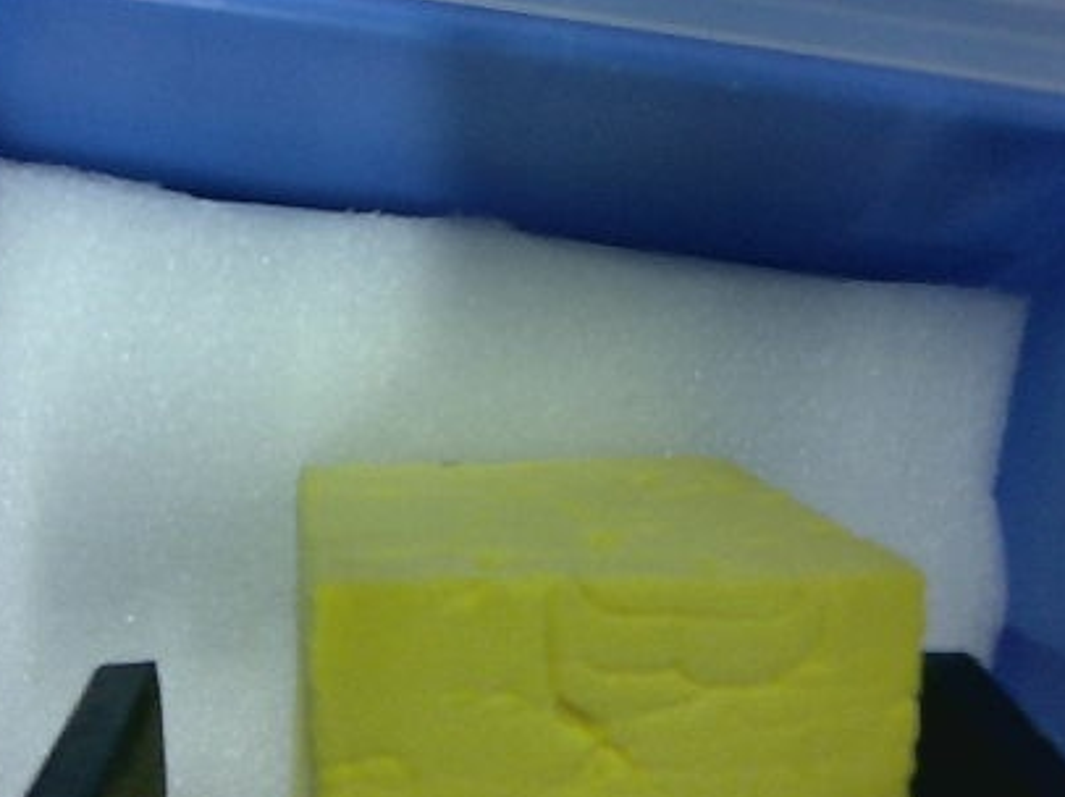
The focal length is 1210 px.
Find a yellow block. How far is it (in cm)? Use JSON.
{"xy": [583, 667], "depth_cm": 11.7}
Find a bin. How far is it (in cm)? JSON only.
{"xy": [326, 14], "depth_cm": 14.1}
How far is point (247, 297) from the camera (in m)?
0.173
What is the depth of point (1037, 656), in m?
0.176
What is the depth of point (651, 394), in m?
0.180
